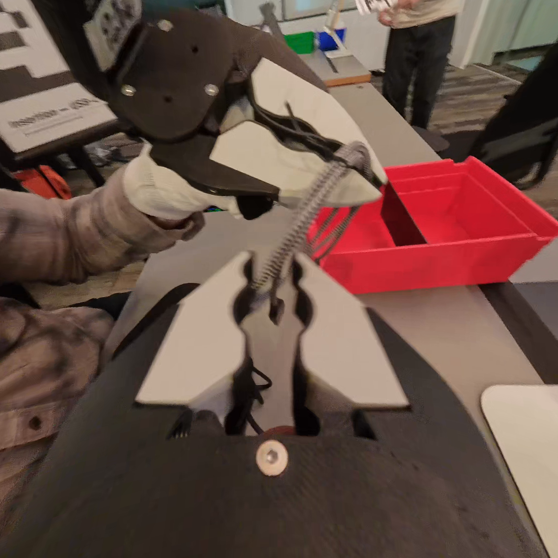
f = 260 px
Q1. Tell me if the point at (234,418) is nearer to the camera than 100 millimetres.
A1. No.

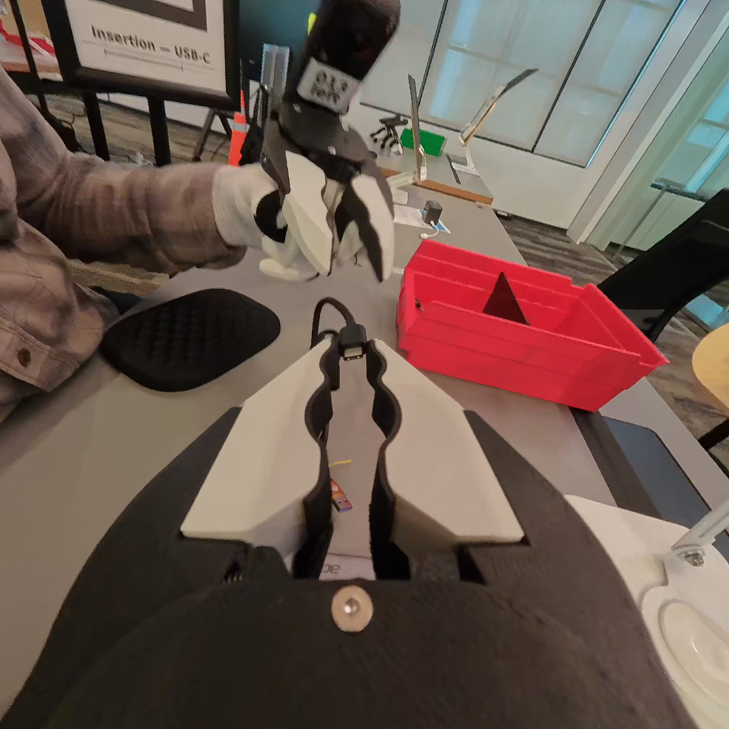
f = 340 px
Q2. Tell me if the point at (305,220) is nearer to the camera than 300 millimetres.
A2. Yes.

